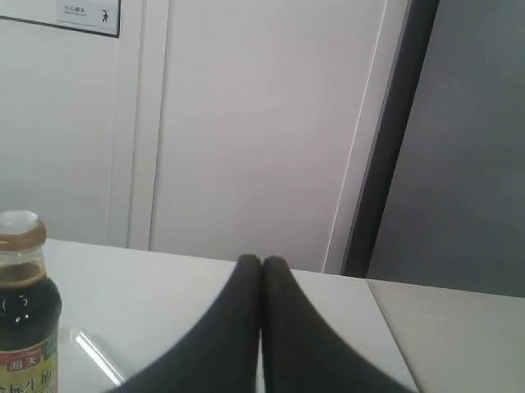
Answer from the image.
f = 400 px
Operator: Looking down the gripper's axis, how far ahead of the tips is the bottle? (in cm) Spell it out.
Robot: eighteen centimetres
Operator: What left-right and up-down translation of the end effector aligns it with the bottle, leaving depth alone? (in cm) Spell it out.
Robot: left by nineteen centimetres, down by thirteen centimetres
